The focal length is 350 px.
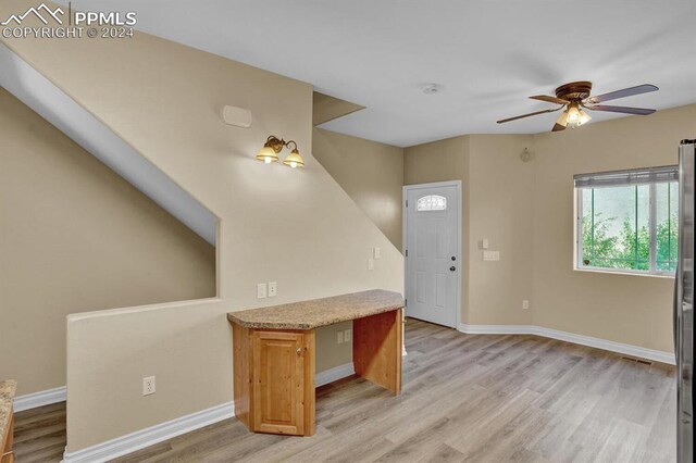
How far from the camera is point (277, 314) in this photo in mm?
2604

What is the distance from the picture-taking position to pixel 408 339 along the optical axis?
450 centimetres

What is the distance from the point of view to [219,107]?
103 inches

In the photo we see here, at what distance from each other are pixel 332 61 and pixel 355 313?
198 cm

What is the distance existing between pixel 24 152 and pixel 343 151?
3290 millimetres

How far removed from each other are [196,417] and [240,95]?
8.02ft

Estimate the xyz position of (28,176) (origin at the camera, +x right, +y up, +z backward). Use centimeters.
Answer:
(-247, 42, -268)

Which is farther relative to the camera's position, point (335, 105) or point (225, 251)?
point (335, 105)

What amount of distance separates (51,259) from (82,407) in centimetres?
132

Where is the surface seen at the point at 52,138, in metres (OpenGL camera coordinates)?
(-2.35, 0.74, -2.76)

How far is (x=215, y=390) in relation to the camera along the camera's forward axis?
261 centimetres

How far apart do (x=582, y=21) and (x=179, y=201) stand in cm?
306

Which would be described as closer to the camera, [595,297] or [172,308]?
[172,308]

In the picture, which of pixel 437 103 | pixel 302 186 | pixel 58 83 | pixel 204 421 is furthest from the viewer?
pixel 437 103

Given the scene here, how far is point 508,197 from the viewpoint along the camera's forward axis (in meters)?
4.78

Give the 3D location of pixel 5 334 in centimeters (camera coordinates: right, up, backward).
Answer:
(-259, -78, -263)

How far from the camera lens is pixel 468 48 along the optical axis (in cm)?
251

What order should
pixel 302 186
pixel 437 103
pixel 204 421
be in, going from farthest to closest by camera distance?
1. pixel 437 103
2. pixel 302 186
3. pixel 204 421

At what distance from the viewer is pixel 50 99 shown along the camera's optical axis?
7.61 ft

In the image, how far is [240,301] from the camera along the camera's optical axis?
270 centimetres

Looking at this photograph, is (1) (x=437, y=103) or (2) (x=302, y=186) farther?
(1) (x=437, y=103)

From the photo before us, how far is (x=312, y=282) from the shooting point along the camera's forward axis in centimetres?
317

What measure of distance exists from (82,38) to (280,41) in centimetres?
119
